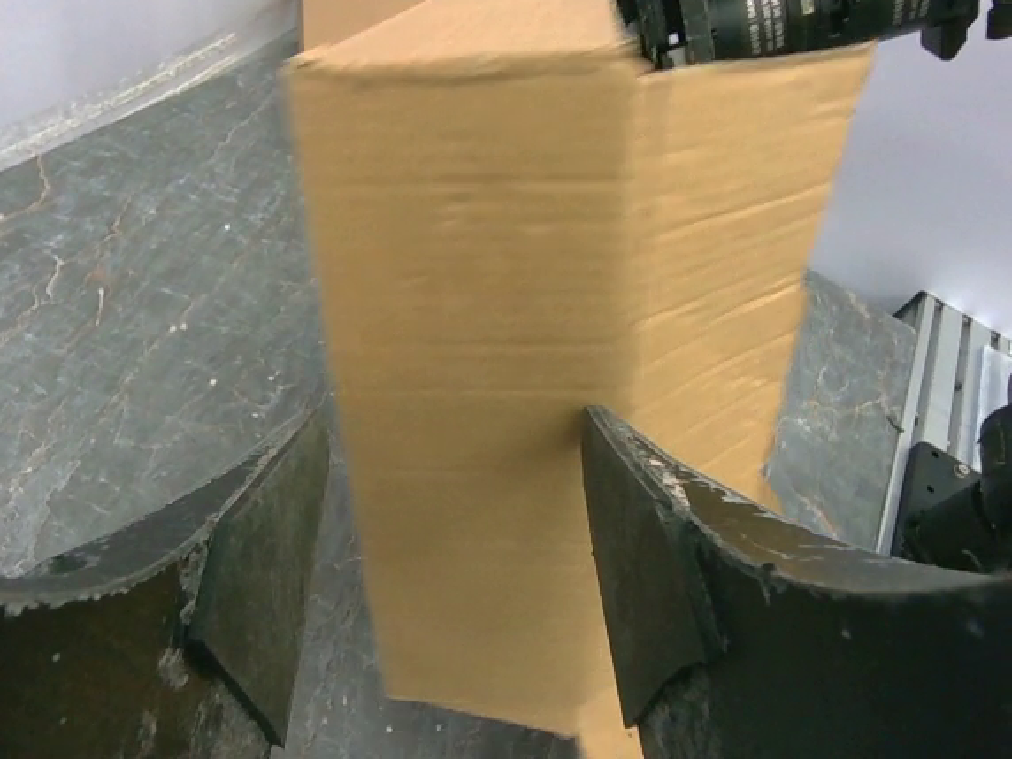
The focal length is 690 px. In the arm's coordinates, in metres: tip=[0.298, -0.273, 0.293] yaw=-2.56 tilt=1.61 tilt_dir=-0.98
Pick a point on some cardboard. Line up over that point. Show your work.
Cardboard: pixel (558, 227)
Going straight down, the gripper lands at: (435, 455)
Offset right in the image ≈ 0.015 m
Offset up in the image ≈ 0.018 m
Image right, in the arm's axes = (cos(yaw), sin(yaw)) = (cos(-2.56), sin(-2.56)) = (-0.836, -0.549)
Image up, in the arm's axes = (-sin(yaw), cos(yaw)) = (0.549, -0.836)
Move = offset right × image right + offset up × image up = 0.015 × (-0.836, -0.549) + 0.018 × (0.549, -0.836) = (-0.003, -0.023) m
Goal = tip + move = (0.298, -0.273) + (-0.003, -0.023) = (0.295, -0.296) m
Distance to move = √((-0.003)² + (-0.023)²) = 0.023 m
Lined up to begin with (within 0.02 m)? 0.023 ≥ 0.02, so no
